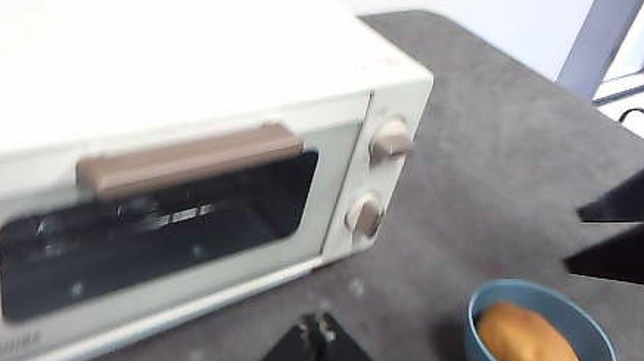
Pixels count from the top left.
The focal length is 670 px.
Input: Need the beige bar handle at pixel [149, 170]'s length.
(a) 90 millimetres (b) 139 millimetres
Output: (b) 139 millimetres
Input: How far does the beige bar handle at pixel [149, 170] lie from the point of view of this shot?
(a) 133 millimetres (b) 366 millimetres (c) 221 millimetres
Output: (b) 366 millimetres
Input: Estimate the distance between the camera and the potato at pixel [516, 333].
(a) 257 millimetres (b) 541 millimetres
Output: (b) 541 millimetres
